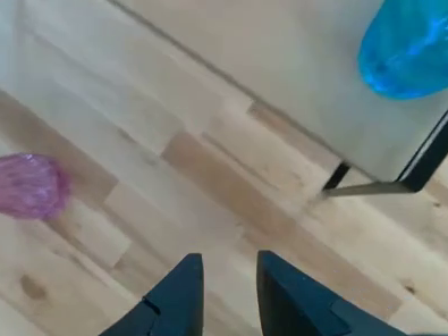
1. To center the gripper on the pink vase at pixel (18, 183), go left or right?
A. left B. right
A
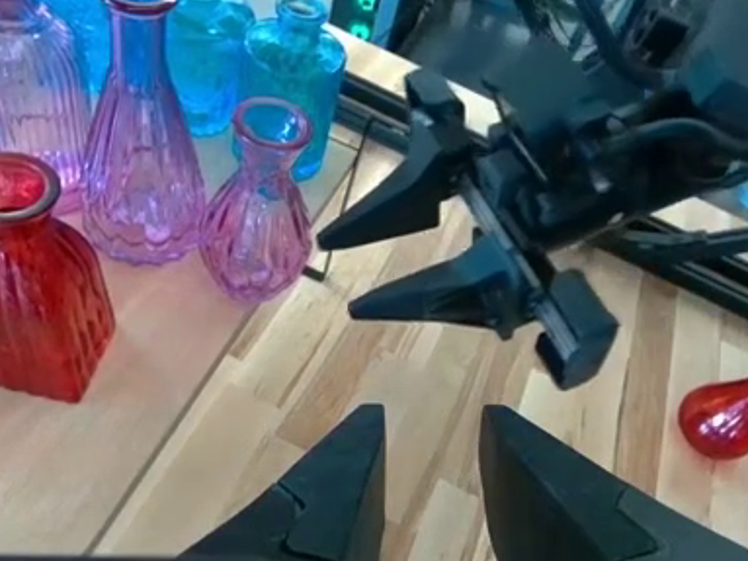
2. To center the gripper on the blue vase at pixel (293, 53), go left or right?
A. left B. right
A
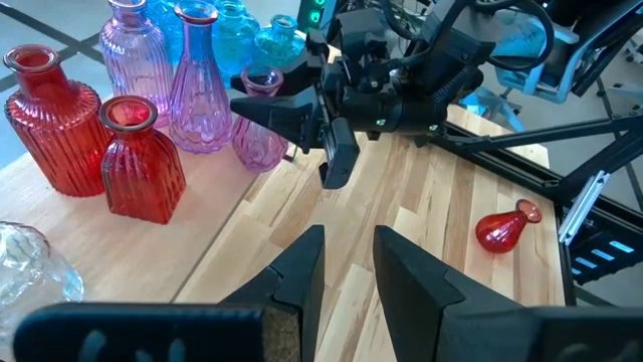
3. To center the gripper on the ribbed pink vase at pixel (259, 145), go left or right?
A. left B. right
A
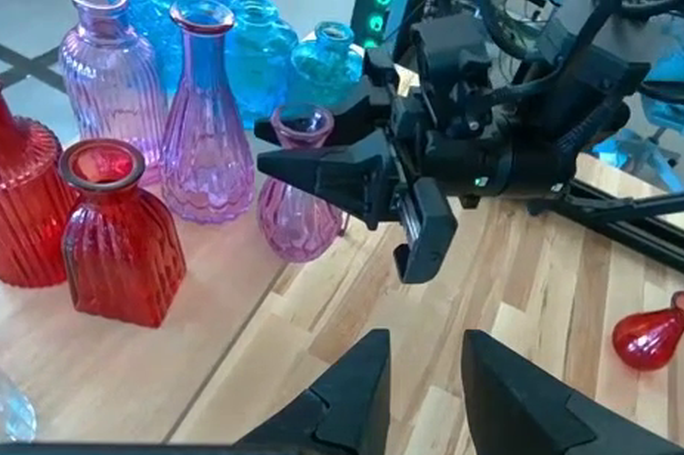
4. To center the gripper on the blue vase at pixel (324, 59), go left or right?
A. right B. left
B
